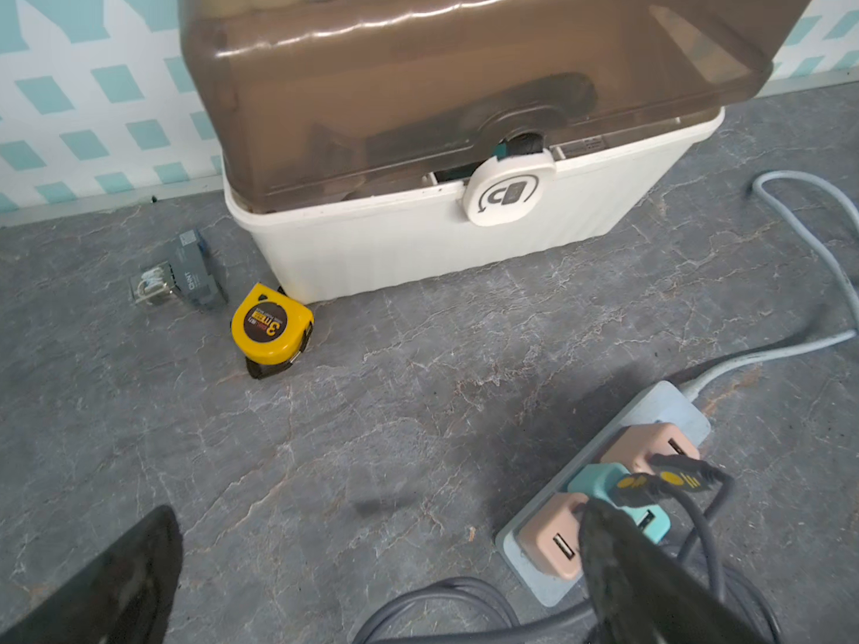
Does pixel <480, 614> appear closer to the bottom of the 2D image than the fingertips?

Yes

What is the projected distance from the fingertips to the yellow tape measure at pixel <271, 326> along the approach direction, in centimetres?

21.4 cm

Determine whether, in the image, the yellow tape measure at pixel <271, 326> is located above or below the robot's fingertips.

Above

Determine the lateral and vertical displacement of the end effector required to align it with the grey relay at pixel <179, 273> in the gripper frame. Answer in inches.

Left: 6.7 in, down: 1.6 in

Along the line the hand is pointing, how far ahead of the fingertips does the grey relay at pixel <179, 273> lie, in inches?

10.0 in

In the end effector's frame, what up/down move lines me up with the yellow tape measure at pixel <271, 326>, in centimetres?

Down: 6.7 cm

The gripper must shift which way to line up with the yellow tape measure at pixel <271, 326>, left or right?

Left

